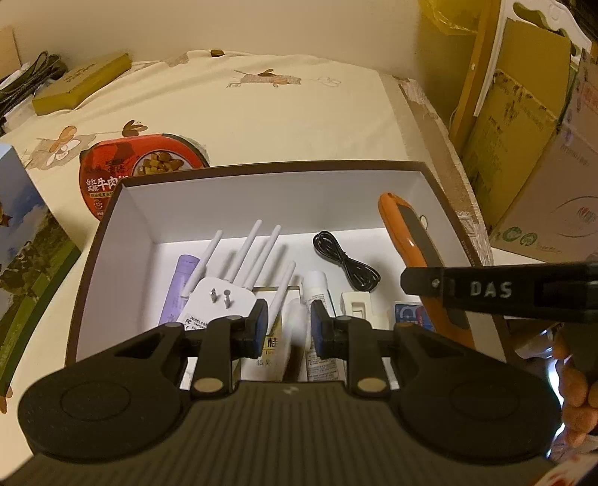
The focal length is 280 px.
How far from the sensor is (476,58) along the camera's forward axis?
40.1cm

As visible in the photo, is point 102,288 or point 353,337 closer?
point 353,337

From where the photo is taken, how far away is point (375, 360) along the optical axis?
0.237ft

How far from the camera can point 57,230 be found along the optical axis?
0.922ft

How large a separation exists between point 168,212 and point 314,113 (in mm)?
416

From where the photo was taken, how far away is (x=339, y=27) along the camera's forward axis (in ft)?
2.309

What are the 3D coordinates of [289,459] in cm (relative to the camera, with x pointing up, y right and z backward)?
(-4.1, 0.0, -3.9)

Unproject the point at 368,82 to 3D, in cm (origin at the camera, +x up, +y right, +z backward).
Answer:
(45.8, 22.9, -70.8)

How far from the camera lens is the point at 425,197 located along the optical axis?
0.291 meters

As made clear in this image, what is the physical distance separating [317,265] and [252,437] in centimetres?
29.9

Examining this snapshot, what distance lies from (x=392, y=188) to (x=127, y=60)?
1.139m

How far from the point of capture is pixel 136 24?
725 mm

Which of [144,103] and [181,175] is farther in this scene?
[144,103]

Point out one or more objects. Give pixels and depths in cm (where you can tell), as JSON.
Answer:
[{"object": "picture-printed carton", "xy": [26, 243]}, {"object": "coiled black cable", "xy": [347, 262]}, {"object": "olive flat box", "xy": [82, 82], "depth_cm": 64.7}, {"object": "patterned cloth", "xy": [261, 105], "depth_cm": 59.8}, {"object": "red instant-food bowl", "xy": [138, 163], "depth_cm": 31.1}, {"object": "purple tube", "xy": [179, 288], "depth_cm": 28.8}]

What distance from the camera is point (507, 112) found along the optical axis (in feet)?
1.180

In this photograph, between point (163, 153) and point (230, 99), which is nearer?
point (163, 153)

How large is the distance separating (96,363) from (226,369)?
0.038 meters

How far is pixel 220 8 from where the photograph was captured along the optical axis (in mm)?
690
